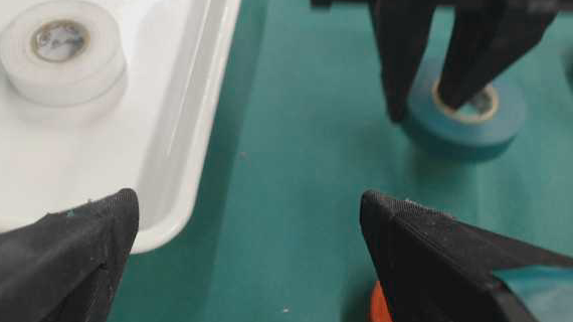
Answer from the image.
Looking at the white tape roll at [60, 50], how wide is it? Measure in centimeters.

7.4

